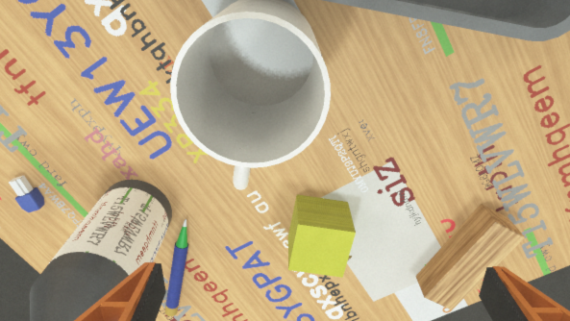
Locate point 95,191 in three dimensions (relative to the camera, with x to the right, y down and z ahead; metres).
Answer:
(-0.173, 0.029, 0.371)

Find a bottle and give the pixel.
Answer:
(99,254)

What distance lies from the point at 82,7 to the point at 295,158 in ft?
0.66

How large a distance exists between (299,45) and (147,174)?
0.17m

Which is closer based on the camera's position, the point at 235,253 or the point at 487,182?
the point at 487,182

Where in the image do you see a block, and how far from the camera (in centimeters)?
(468, 257), 36.3 centimeters

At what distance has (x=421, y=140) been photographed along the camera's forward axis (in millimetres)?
348

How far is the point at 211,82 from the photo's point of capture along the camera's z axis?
0.31 meters

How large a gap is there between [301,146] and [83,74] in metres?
0.20

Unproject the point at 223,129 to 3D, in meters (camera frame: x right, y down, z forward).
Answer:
(-0.040, -0.020, 0.267)

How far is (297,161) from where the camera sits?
1.173ft

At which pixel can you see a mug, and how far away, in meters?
(252, 86), 0.324 meters

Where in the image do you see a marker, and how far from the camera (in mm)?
[177,272], 395 mm

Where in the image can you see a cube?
(320, 235)

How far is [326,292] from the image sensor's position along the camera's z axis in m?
0.42

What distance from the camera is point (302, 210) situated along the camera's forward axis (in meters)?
0.35

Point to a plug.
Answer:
(27, 194)

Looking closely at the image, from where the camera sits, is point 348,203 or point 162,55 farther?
point 348,203

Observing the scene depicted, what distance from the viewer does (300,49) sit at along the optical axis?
12.28 inches

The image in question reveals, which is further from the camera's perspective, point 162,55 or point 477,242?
point 477,242

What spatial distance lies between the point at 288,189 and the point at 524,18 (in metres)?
0.22

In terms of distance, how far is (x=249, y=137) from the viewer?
27.0 centimetres

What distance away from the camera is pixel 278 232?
1.278 ft
